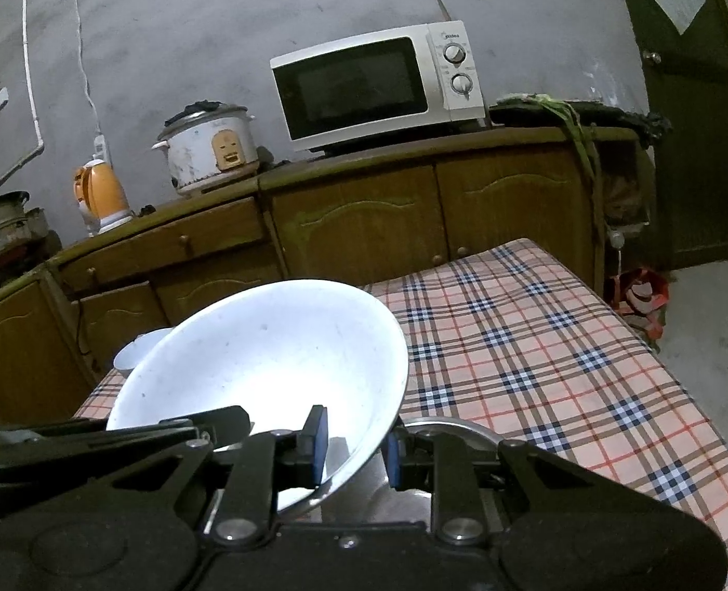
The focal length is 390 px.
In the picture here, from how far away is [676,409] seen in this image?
0.295 meters

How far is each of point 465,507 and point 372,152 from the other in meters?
0.813

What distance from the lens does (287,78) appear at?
0.795 metres

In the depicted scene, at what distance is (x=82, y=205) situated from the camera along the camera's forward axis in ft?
3.017

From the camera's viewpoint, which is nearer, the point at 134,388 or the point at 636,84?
the point at 134,388

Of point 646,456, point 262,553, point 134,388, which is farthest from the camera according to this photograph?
point 646,456

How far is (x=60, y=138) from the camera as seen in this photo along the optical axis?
121.8 cm

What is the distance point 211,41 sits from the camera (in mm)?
1094

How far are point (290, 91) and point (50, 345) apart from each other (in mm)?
1068

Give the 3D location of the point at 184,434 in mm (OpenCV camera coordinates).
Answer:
(-60, 46, 113)

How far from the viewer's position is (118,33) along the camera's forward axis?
105.0 cm

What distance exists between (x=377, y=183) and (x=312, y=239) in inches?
7.71

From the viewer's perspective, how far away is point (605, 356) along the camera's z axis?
0.408 meters

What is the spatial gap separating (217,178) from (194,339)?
2.979ft

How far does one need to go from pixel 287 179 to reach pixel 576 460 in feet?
2.469

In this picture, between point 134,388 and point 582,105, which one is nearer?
point 134,388

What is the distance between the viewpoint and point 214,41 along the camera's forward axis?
1.095 meters

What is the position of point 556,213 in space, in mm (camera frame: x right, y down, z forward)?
(442, -195, 802)

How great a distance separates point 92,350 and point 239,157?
2.594 ft

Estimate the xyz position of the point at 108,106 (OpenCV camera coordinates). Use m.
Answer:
(-1.007, -0.788, 1.177)

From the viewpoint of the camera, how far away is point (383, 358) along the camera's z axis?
153 mm

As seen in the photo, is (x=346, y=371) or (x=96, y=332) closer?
(x=346, y=371)

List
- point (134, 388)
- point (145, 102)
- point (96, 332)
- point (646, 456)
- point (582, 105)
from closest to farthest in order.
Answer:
point (134, 388) → point (646, 456) → point (582, 105) → point (96, 332) → point (145, 102)
